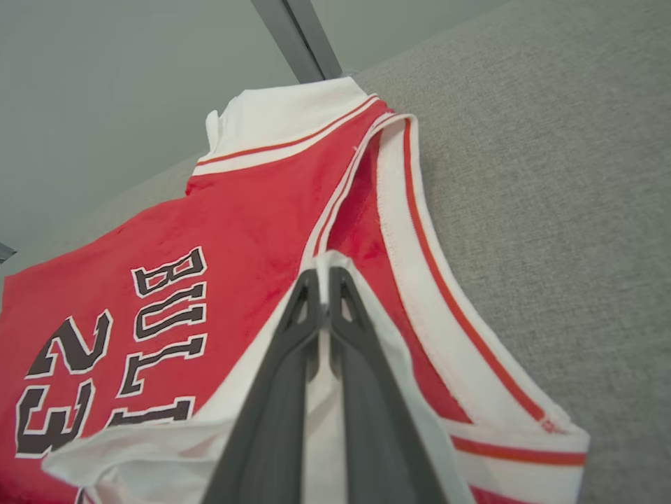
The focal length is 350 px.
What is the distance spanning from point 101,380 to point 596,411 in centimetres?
23.9

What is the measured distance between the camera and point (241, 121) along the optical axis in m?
0.26

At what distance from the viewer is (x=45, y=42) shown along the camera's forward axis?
50.1 cm

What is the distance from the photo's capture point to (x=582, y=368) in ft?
0.37

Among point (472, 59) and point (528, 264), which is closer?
point (528, 264)

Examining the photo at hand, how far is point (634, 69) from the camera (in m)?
0.17

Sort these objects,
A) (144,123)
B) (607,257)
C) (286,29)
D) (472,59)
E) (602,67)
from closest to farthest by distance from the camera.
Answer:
(607,257)
(602,67)
(472,59)
(286,29)
(144,123)

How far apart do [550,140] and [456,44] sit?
0.13 meters

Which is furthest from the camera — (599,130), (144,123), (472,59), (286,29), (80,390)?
(144,123)

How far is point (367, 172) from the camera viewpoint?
181 millimetres

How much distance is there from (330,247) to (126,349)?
0.475 ft

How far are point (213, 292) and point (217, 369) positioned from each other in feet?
0.16

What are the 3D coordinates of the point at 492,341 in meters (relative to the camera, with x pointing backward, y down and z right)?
(-0.123, 0.031, 0.054)

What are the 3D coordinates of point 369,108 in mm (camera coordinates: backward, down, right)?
(-224, -93, 22)

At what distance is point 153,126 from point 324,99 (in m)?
0.53

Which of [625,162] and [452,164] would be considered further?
[452,164]

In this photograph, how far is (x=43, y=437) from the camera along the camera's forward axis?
0.19 metres

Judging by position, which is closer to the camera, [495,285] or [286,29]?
[495,285]

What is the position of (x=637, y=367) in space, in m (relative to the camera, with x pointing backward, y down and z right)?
(-0.107, 0.035, 0.091)

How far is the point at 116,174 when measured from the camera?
28.32 inches

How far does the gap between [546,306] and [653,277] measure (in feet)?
0.11

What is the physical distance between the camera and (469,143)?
0.604 feet

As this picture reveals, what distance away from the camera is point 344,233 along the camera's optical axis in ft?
0.57
